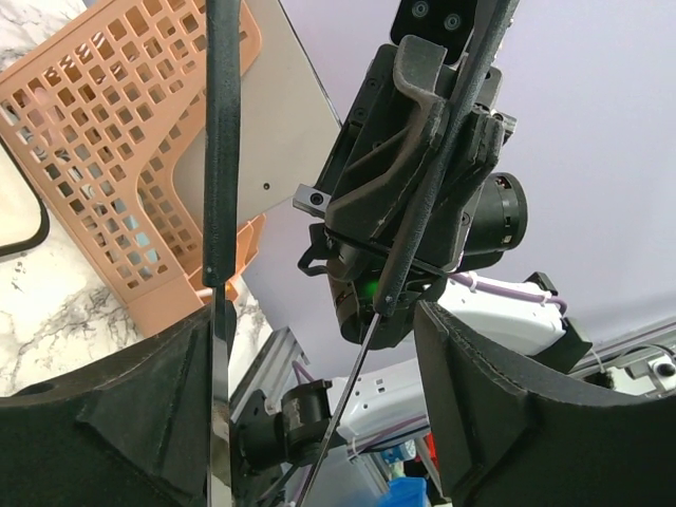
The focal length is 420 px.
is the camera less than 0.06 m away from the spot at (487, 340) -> nope
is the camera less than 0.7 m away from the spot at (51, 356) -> yep
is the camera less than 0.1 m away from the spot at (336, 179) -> nope
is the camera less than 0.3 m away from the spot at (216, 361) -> yep
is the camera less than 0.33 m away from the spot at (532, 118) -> nope
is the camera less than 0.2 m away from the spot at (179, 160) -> nope
